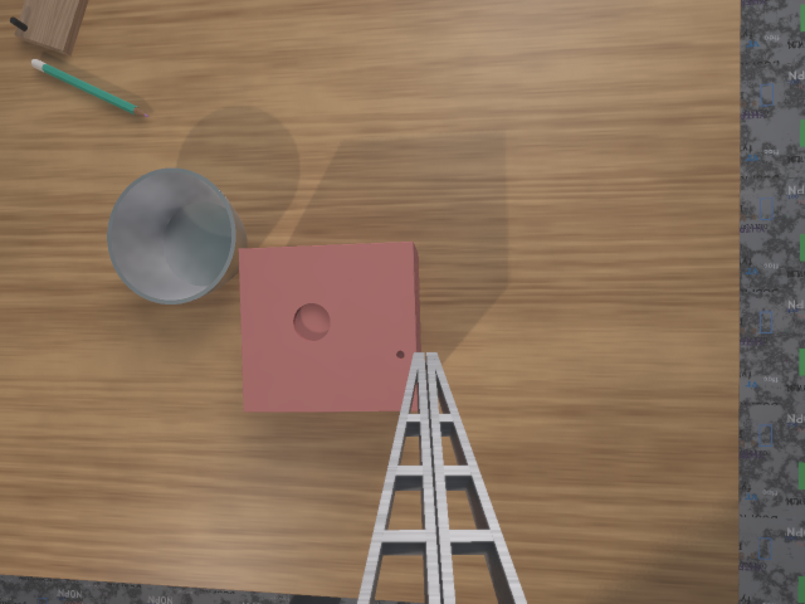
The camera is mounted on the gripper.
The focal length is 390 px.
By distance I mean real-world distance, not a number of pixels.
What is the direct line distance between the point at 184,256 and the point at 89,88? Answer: around 18.4 cm
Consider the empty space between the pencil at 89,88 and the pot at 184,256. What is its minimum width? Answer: around 8.4 cm
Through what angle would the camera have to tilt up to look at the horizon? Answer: around 85 degrees
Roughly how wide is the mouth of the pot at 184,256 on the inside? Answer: around 10.5 cm
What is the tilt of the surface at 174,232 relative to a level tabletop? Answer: around 0 degrees
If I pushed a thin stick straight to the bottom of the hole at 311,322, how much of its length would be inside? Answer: around 0.5 cm
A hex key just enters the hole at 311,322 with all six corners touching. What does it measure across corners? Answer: around 2.8 cm
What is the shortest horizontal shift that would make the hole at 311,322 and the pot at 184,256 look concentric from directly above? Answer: around 14.5 cm
